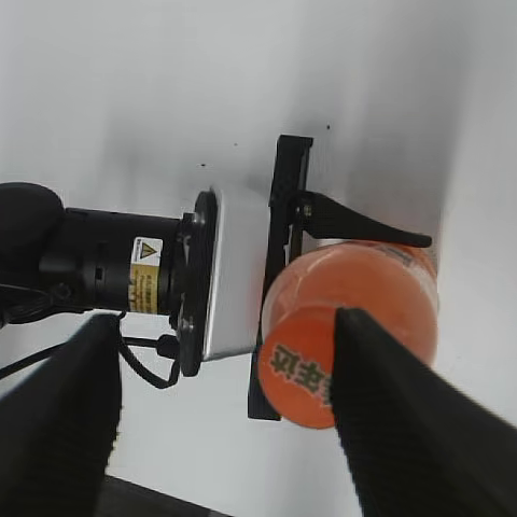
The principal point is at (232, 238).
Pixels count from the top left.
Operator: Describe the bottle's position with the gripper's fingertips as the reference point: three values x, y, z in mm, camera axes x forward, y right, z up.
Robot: (54, 51, 12)
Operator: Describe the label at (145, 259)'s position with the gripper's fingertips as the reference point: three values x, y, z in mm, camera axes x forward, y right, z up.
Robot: (147, -43, 15)
